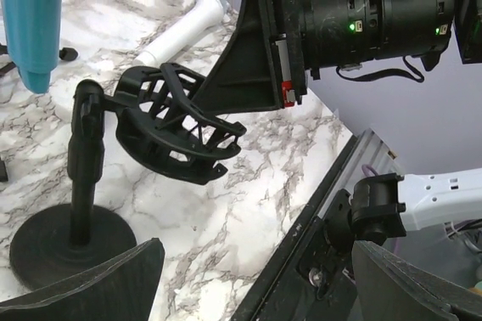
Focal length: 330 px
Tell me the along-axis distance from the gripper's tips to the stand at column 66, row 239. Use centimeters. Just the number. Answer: 10
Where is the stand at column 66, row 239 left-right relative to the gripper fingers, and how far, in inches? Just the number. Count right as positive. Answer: -8
